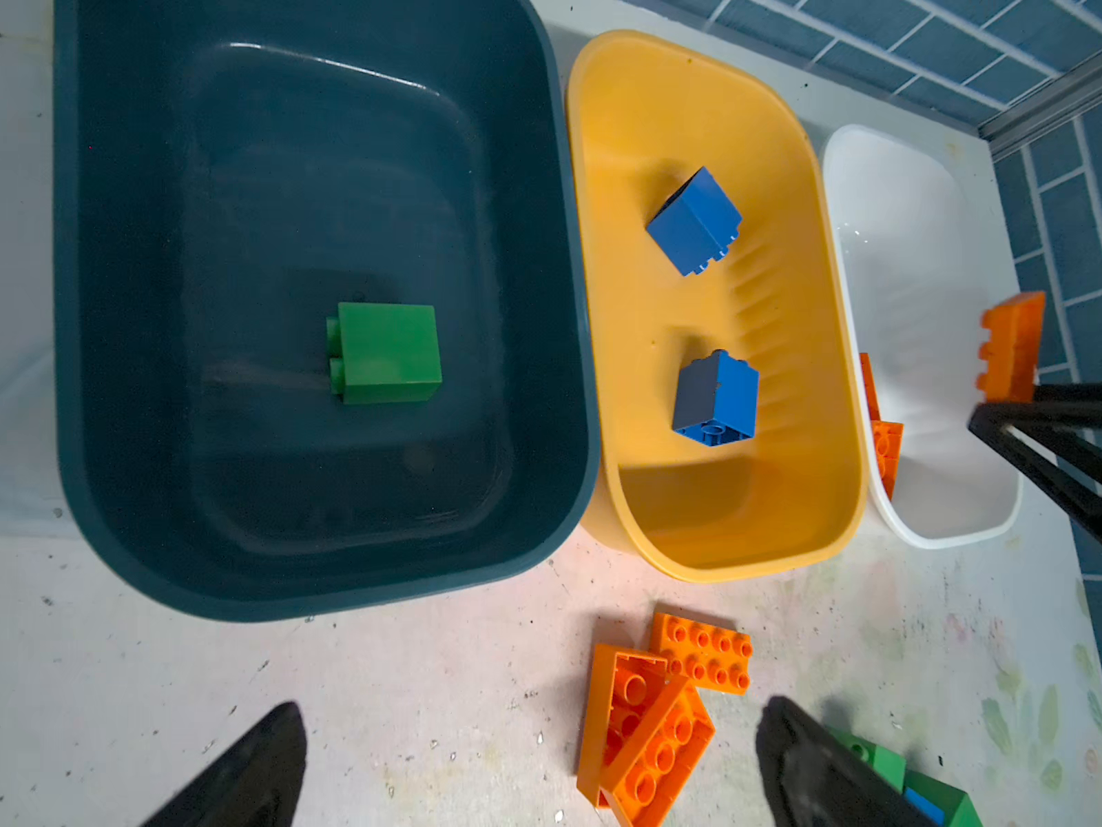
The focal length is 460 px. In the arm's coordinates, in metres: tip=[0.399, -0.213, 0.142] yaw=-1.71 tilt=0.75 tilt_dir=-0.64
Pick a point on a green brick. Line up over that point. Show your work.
Green brick: pixel (379, 337)
Where the gripper would land: (409, 617)
Offset right in the image ≈ -0.023 m
Offset up in the image ≈ 0.108 m
Image right, in the arm's axes = (cos(yaw), sin(yaw)) = (cos(-1.71), sin(-1.71)) = (-0.139, -0.990)
Image up, in the arm's axes = (-sin(yaw), cos(yaw)) = (0.990, -0.139)
Move = offset right * image right + offset up * image up = -0.023 * (-0.139, -0.990) + 0.108 * (0.990, -0.139) = (0.110, 0.008) m
New position = tip + move = (0.399, -0.213) + (0.110, 0.008) = (0.509, -0.205) m
Distance to move = sqrt(0.110^2 + 0.008^2) = 0.110 m
Lined up already (within 0.02 m)? 0.110 >= 0.02, so no
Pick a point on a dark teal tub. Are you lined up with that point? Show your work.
Dark teal tub: pixel (306, 156)
Where the gripper would land: (409, 617)
Offset right in the image ≈ -0.057 m
Offset up in the image ≈ 0.197 m
Image right, in the arm's axes = (cos(yaw), sin(yaw)) = (cos(-1.71), sin(-1.71)) = (-0.139, -0.990)
Image up, in the arm's axes = (-sin(yaw), cos(yaw)) = (0.990, -0.139)
Move = offset right * image right + offset up * image up = -0.057 * (-0.139, -0.990) + 0.197 * (0.990, -0.139) = (0.203, 0.029) m
New position = tip + move = (0.399, -0.213) + (0.203, 0.029) = (0.602, -0.184) m
Distance to move = sqrt(0.203^2 + 0.029^2) = 0.205 m
Lined up (within 0.02 m)? 0.205 >= 0.02, so no
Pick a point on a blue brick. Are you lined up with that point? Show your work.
Blue brick: pixel (714, 417)
Where the gripper would land: (409, 617)
Offset right in the image ≈ 0.151 m
Offset up in the image ≈ 0.091 m
Image right, in the arm's axes = (cos(yaw), sin(yaw)) = (cos(-1.71), sin(-1.71)) = (-0.139, -0.990)
Image up, in the arm's axes = (-sin(yaw), cos(yaw)) = (0.990, -0.139)
Move = offset right * image right + offset up * image up = 0.151 * (-0.139, -0.990) + 0.091 * (0.990, -0.139) = (0.069, -0.162) m
New position = tip + move = (0.399, -0.213) + (0.069, -0.162) = (0.468, -0.375) m
Distance to move = sqrt(0.069^2 + (-0.162)^2) = 0.176 m
Lined up (within 0.02 m)? 0.176 >= 0.02, so no
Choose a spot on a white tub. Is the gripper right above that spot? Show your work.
White tub: pixel (916, 277)
Where the gripper would land: (409, 617)
Offset right in the image ≈ 0.359 m
Offset up in the image ≈ 0.211 m
Image right, in the arm's axes = (cos(yaw), sin(yaw)) = (cos(-1.71), sin(-1.71)) = (-0.139, -0.990)
Image up, in the arm's axes = (-sin(yaw), cos(yaw)) = (0.990, -0.139)
Move = offset right * image right + offset up * image up = 0.359 * (-0.139, -0.990) + 0.211 * (0.990, -0.139) = (0.159, -0.385) m
New position = tip + move = (0.399, -0.213) + (0.159, -0.385) = (0.558, -0.598) m
Distance to move = sqrt(0.159^2 + (-0.385)^2) = 0.417 m
Lined up (within 0.02 m)? 0.417 >= 0.02, so no
